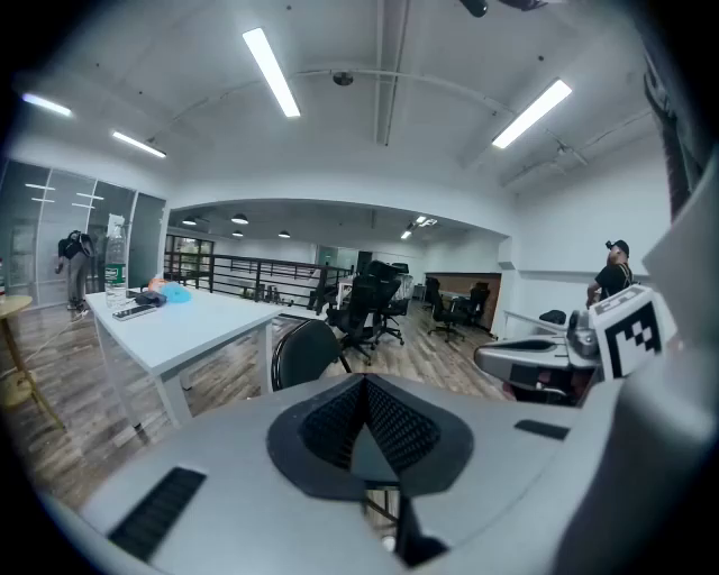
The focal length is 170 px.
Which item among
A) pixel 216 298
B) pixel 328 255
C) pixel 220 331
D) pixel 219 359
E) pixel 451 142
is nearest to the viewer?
pixel 220 331

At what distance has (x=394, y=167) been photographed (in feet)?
8.952

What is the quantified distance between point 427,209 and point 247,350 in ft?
11.347

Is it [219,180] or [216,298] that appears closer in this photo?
[216,298]

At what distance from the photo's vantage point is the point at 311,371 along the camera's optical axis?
48.3 cm

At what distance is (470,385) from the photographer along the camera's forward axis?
1.483 m

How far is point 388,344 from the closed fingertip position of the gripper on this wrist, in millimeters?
2488

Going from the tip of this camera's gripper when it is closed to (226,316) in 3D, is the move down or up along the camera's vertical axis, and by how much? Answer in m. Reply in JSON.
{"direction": "down", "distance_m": 0.051}

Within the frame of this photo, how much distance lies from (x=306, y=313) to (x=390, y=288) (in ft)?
6.738

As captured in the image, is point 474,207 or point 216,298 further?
point 474,207

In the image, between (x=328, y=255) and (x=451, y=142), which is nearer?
(x=451, y=142)

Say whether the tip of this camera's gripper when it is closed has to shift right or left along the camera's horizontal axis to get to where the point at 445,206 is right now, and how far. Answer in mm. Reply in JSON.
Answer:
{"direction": "right", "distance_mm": 1541}

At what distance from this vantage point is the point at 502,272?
121.33 inches

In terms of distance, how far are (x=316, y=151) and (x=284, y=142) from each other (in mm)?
781

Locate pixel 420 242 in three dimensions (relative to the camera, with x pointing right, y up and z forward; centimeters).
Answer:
(189.5, 151.4, 514.9)

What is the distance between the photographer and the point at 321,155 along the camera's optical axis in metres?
2.752

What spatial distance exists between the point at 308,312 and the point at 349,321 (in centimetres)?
179.9

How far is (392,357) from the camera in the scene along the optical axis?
2.035 metres

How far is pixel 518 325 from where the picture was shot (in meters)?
2.560

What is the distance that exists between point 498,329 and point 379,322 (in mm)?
2939

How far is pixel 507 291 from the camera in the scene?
9.549 feet

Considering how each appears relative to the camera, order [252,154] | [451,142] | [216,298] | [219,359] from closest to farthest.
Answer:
[216,298] → [219,359] → [451,142] → [252,154]

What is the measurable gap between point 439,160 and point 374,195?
1517 millimetres

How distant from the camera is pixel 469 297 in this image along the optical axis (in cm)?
394.3

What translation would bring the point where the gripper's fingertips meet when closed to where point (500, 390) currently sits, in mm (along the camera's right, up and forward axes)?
(1484, -1030, 1250)

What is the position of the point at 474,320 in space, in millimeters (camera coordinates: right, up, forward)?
(2921, -806, 3880)

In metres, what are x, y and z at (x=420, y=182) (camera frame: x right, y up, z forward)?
(1.096, 1.976, 2.741)
